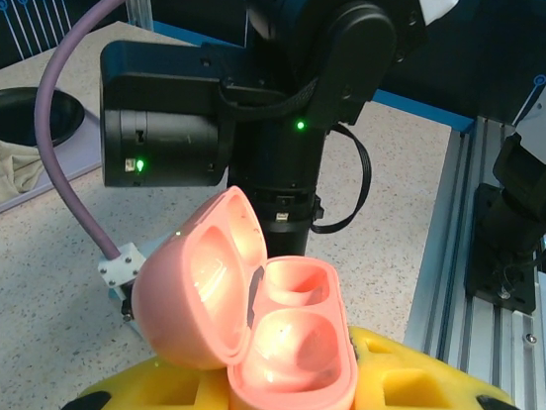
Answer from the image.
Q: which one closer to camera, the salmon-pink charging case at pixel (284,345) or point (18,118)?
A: Closer: the salmon-pink charging case at pixel (284,345)
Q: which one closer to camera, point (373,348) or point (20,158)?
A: Closer: point (373,348)
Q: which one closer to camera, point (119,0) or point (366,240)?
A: Closer: point (119,0)
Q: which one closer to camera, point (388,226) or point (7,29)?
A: Closer: point (388,226)
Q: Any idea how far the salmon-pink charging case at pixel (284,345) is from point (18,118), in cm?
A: Just about 58.0 cm.
